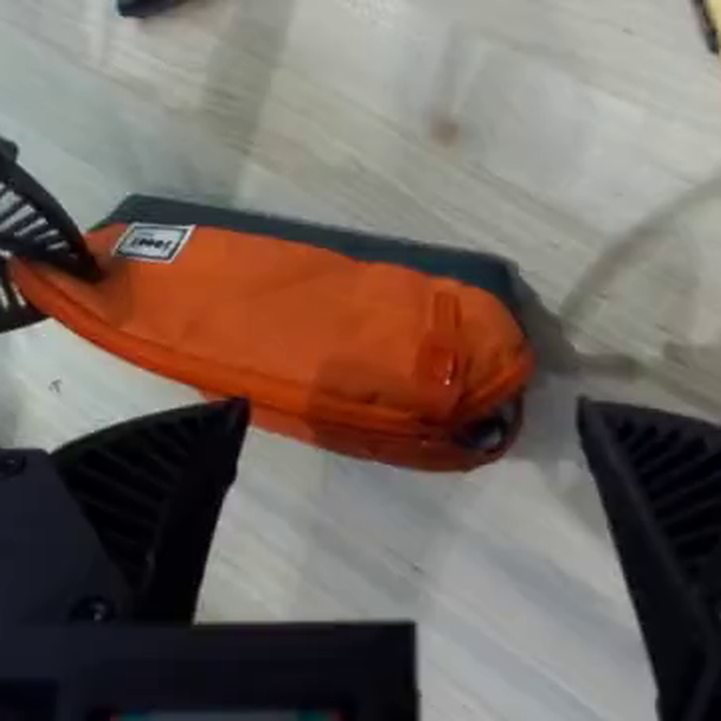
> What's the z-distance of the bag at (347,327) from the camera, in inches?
Approx. 10 in
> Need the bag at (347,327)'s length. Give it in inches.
Approx. 8 in
